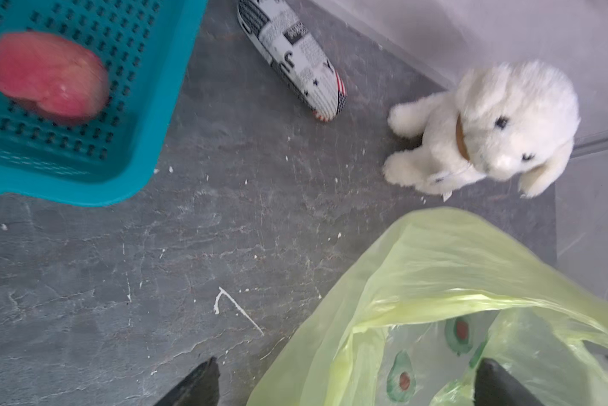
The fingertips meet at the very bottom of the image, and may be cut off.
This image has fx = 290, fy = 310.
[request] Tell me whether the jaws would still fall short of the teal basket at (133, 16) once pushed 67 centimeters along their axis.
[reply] No
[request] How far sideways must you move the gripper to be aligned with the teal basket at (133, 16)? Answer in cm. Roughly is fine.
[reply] left 21
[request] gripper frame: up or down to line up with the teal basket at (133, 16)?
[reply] up
